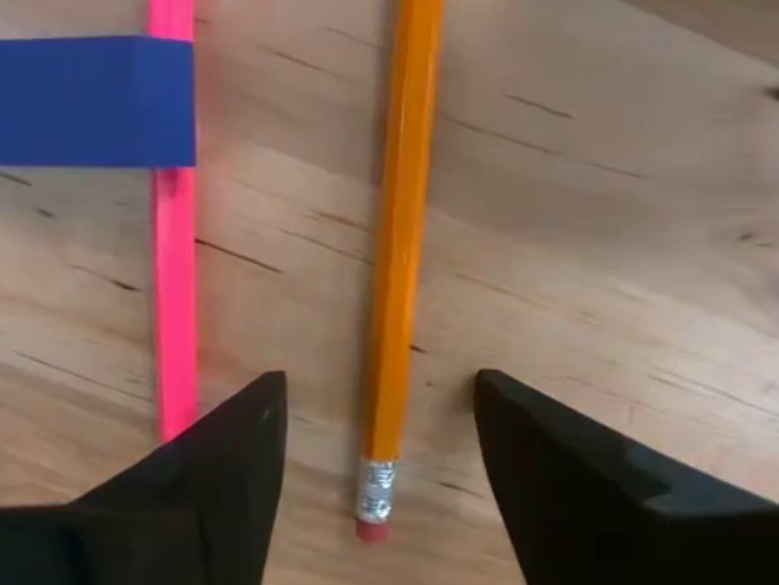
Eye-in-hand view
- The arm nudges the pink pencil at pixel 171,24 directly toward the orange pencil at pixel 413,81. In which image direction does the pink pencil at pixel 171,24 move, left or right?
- right
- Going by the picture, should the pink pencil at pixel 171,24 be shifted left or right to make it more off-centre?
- left
